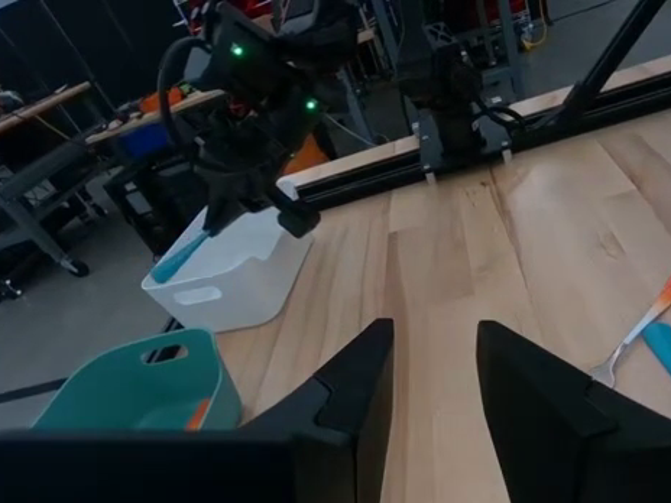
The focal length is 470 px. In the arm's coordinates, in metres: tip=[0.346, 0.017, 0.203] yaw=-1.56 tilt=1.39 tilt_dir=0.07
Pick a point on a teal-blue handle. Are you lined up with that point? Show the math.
Teal-blue handle: at (660, 334)
Spot straight below the gripper: below the picture
Offset right in the picture ≈ 0.122 m
Offset up in the picture ≈ 0.179 m
Picture right, in the arm's axes = (cos(yaw), sin(yaw)) = (cos(-1.56), sin(-1.56)) = (0.011, -1.000)
Picture up, in the arm's axes = (-sin(yaw), cos(yaw)) = (1.000, 0.011)
Move = offset right · picture right + offset up · picture up = 0.122 · (0.011, -1.000) + 0.179 · (1.000, 0.011) = (0.180, -0.120) m
Goal = tip + move = (0.346, 0.017) + (0.180, -0.120) = (0.526, -0.103) m
Length of the move = √(0.180² + (-0.120)²) = 0.216 m
Lined up (within 0.02 m)? 0.216 ≥ 0.02, so no
